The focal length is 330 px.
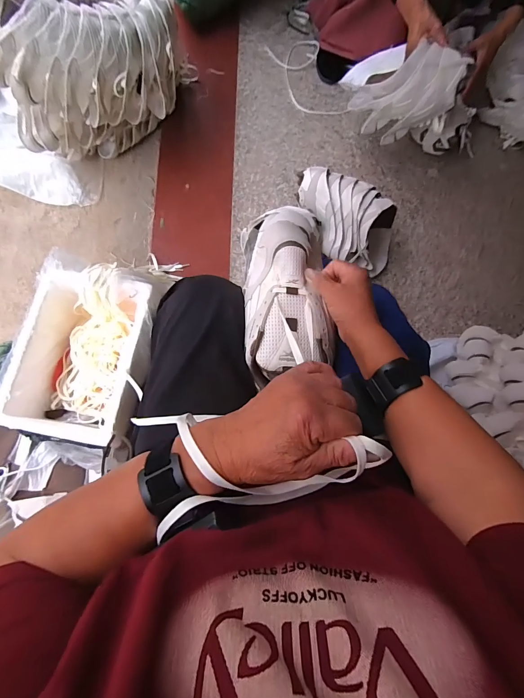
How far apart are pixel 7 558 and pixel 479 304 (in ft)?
3.666

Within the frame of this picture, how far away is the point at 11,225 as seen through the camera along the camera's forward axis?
928 mm

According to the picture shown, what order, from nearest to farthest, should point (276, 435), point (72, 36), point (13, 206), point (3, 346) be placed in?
point (276, 435)
point (72, 36)
point (3, 346)
point (13, 206)

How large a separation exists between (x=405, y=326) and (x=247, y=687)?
0.459 meters

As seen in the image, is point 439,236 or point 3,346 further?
point 439,236

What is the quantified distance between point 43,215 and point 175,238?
1.272ft

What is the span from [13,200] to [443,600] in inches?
48.89

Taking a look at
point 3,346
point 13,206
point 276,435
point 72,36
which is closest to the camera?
point 276,435

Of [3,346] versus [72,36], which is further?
[3,346]

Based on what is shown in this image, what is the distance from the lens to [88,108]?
761 mm

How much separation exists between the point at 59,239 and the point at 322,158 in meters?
0.805

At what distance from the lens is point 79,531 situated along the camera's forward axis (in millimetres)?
244

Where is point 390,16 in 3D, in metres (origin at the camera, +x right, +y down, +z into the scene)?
(0.354, -0.917, 0.909)

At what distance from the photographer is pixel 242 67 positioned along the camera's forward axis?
1.030 meters

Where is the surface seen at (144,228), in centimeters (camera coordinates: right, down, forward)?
(-32.2, -33.2, 90.7)

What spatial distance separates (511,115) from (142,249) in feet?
3.947

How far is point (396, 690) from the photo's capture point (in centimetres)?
15.1

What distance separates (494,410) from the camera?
2.397ft

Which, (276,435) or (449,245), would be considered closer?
(276,435)

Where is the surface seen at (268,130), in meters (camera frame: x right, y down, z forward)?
(0.018, -0.664, 1.002)

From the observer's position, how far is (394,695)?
149mm

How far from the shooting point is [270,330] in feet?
1.381

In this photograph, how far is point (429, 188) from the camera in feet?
3.380
